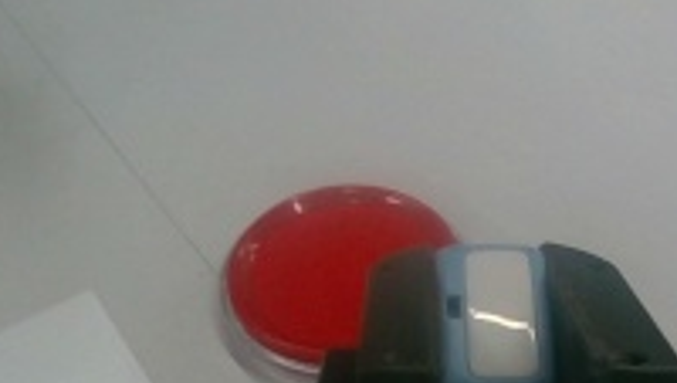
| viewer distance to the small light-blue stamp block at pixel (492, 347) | 3.4 in |
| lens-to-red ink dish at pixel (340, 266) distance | 9.5 in |
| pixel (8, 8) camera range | 16.5 in |
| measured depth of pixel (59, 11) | 16.3 in |
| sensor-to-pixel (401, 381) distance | 2.9 in |
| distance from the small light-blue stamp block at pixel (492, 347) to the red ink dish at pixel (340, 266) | 6.1 in |
